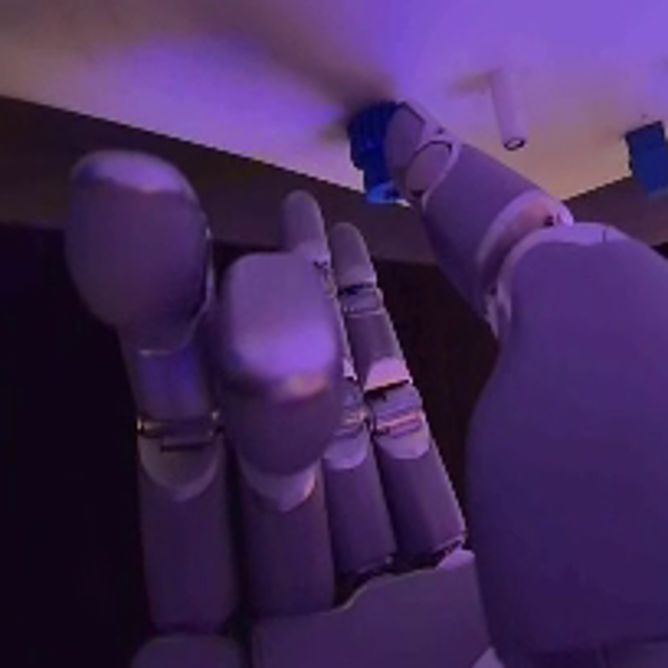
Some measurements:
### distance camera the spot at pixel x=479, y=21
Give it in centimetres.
9.2 centimetres

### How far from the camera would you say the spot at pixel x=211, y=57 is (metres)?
0.096 metres

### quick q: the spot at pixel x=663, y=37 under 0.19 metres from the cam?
Yep

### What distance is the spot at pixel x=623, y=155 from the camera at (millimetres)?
177 millimetres

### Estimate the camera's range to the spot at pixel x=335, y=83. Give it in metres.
0.112 metres

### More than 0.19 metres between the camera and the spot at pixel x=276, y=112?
Nope

